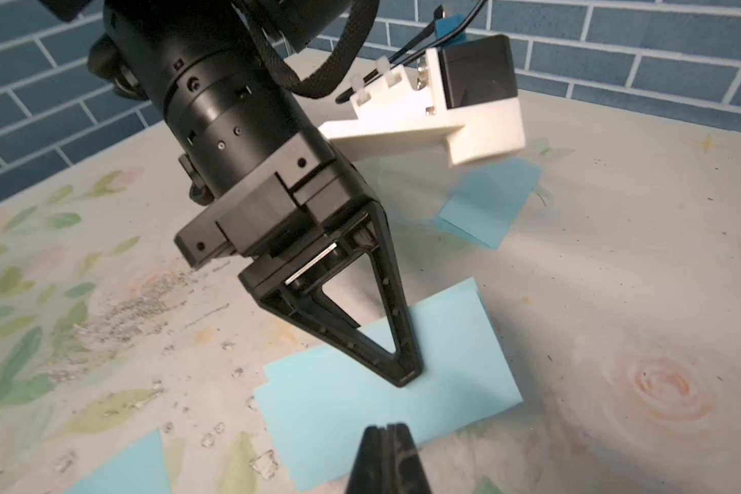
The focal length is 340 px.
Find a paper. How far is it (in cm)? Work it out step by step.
Pixel: (323, 397)
Edge pixels: (271, 434), (497, 340)
Apparent size = sqrt((497 - 271)^2 + (434 - 340)^2) = 245 px
Physical size ≈ 11.8 cm
Depth = focal length * physical size / apparent size = 340 * 11.8 / 245 = 16.4 cm
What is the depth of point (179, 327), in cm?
27.3
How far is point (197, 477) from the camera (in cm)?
20.0
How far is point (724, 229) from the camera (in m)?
0.27
